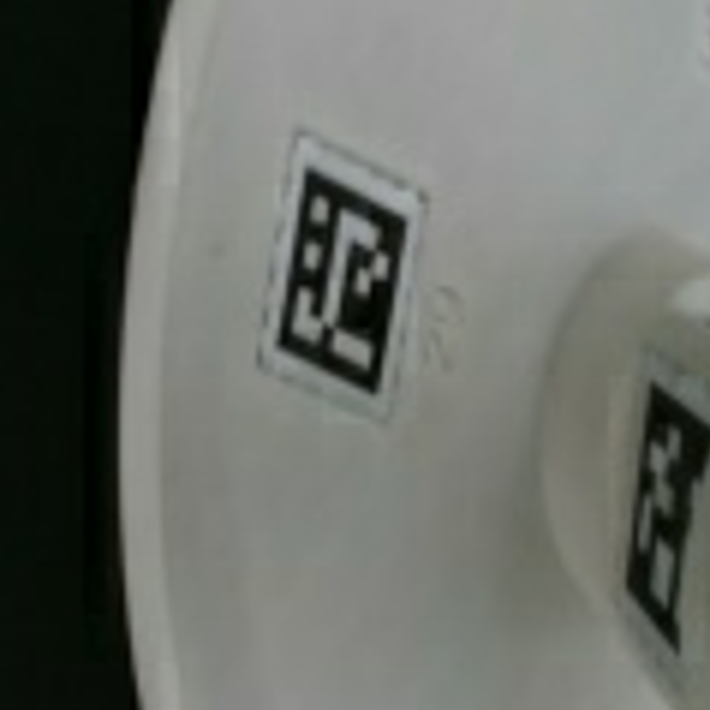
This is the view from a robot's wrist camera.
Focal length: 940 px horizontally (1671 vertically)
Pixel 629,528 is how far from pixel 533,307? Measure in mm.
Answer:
My estimate is 36 mm.
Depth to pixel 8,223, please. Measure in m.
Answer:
Maybe 0.17 m.
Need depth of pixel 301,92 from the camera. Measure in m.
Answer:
The depth is 0.17 m.
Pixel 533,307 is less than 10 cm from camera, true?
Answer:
No
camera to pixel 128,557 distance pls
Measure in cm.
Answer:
It's roughly 16 cm from the lens.
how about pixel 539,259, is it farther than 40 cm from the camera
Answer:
No
